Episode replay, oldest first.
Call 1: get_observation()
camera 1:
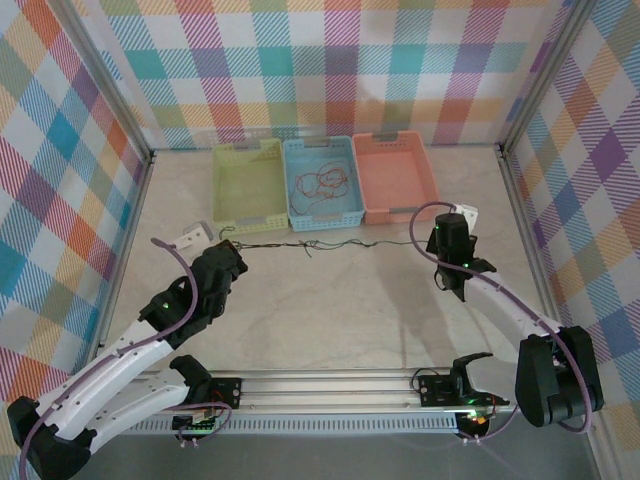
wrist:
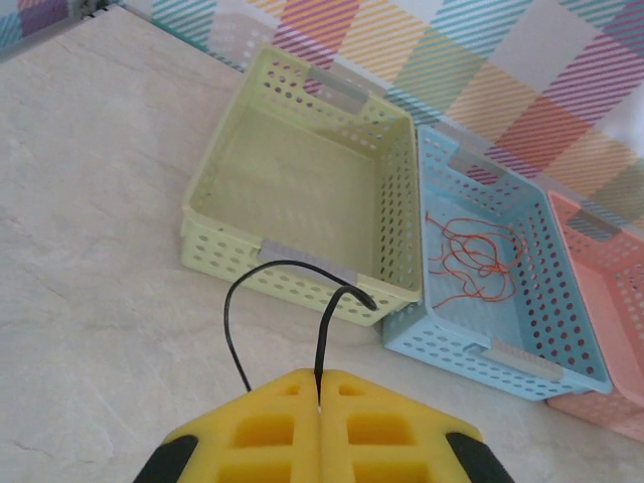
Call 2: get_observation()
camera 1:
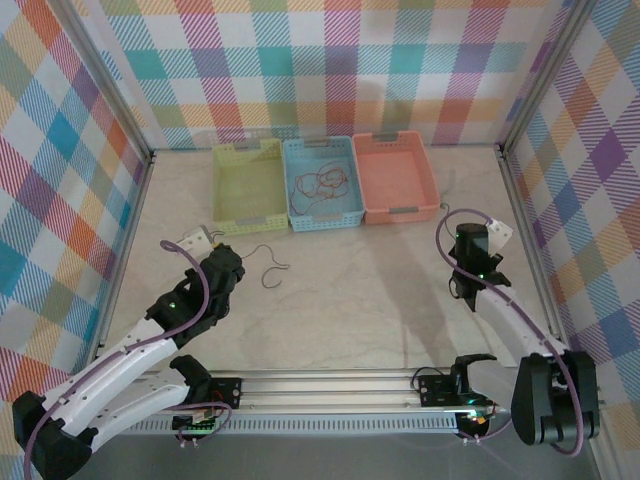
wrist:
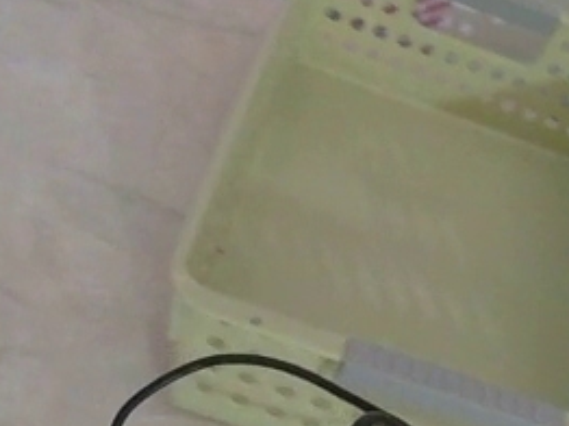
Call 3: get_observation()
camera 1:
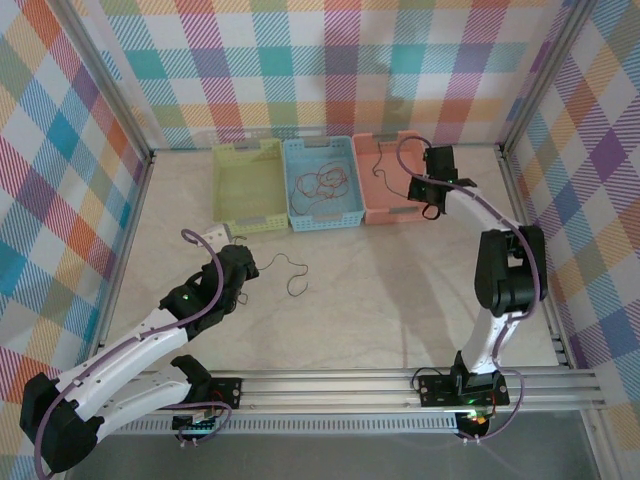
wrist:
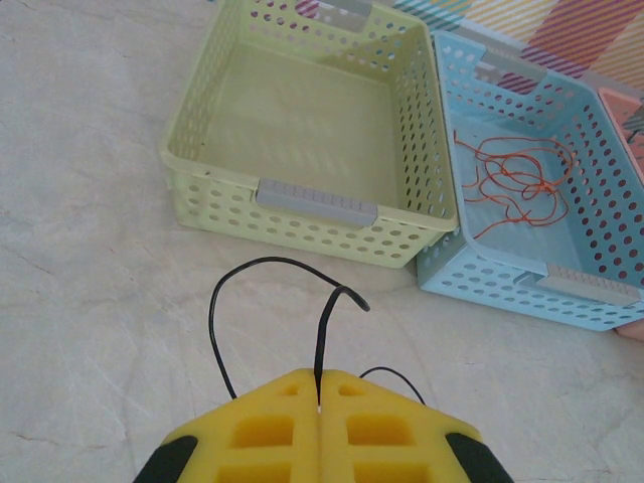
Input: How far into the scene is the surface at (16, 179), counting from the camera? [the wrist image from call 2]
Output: 411 mm
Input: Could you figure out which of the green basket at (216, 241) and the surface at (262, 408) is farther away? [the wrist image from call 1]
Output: the green basket at (216, 241)
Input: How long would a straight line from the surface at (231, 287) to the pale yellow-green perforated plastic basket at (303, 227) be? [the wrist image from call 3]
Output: 70 mm
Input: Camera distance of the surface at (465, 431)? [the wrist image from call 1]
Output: 64 mm
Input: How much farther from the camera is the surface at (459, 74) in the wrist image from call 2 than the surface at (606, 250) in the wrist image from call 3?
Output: 136 mm
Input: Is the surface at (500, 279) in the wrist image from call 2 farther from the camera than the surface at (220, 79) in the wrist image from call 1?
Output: no
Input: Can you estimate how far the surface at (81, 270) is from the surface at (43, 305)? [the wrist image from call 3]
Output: 31 mm
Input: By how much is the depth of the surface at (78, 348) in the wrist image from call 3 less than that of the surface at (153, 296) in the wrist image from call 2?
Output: 136 mm
